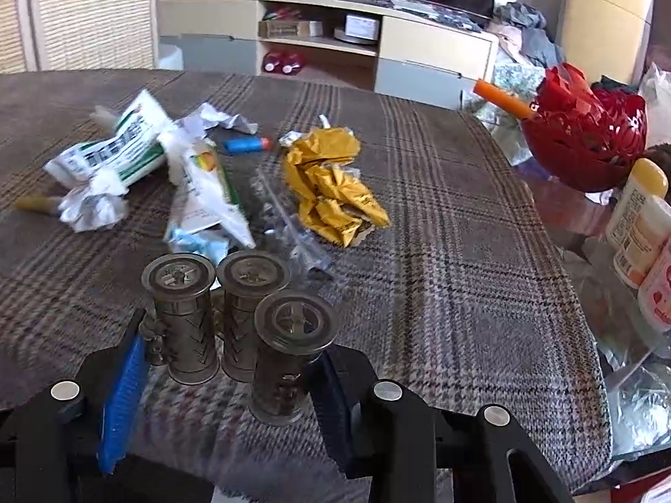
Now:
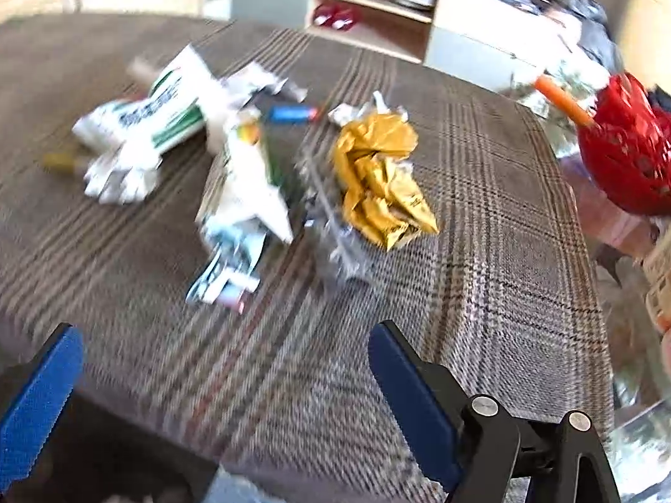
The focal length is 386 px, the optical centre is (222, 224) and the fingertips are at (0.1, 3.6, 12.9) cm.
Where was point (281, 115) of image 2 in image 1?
[235, 146]
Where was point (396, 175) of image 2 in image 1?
[345, 180]
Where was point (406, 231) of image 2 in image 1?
[360, 227]
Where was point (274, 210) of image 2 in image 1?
[235, 221]
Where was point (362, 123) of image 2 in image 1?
[308, 138]
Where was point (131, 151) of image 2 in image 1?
[100, 181]
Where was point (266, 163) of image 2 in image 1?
[224, 186]
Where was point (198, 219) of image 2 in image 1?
[166, 237]
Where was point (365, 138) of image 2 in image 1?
[312, 150]
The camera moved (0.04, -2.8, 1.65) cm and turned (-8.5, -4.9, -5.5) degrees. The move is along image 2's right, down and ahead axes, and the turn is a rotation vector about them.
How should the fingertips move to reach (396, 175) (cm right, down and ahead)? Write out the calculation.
In image 1: (345, 180)
Lens distortion: significant, but it mostly cancels in the depth
Corrected for the turn = (345, 180) rotated by (8.5, 4.9, 5.5) degrees = (393, 133)
Shift in y = 133 - 175 = -42 px
Pixels from centre = 133 - 224 = -91 px
Depth = (focal length * move down - pixels from centre * move ahead) / shift = (386 * (-2.8) - (-91) * 1.65) / (-42) = (-1080.8 - (-150.15)) / (-42) = -930.65 / (-42) = 22.2 cm
Right of the camera ≈ 10.8 cm
Down from the camera ≈ -3.1 cm
From the fingertips = (right, down, depth) - fingertips = (10.8, -3.1, 22.2) - (0.1, 3.6, 12.9) = (10.7, -6.7, 9.3) cm
Between the fingers? no
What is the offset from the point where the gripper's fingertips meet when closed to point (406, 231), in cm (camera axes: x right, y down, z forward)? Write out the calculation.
In image 1: (360, 227)
Lens distortion: significant, but it mostly cancels in the depth
Corrected for the turn = (360, 227) rotated by (8.5, 4.9, 5.5) degrees = (402, 184)
Shift in y = 184 - 231 = -47 px
Pixels from centre = 184 - 224 = -40 px
Depth = (focal length * move down - pixels from centre * move ahead) / shift = (386 * (-2.8) - (-40) * 1.65) / (-47) = (-1080.8 - (-66)) / (-47) = -1014.8 / (-47) = 21.6 cm
Right of the camera ≈ 11.2 cm
Down from the camera ≈ 0.4 cm
From the fingertips = (right, down, depth) - fingertips = (11.2, 0.4, 21.6) - (0.1, 3.6, 12.9) = (11.1, -3.2, 8.7) cm
Between the fingers? no
